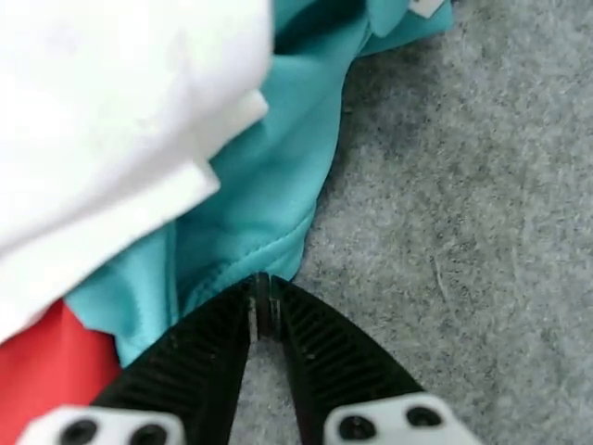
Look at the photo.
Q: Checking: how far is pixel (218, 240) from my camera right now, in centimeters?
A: 12.0
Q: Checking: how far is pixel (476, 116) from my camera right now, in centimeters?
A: 15.0
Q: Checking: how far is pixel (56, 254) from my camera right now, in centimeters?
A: 7.5
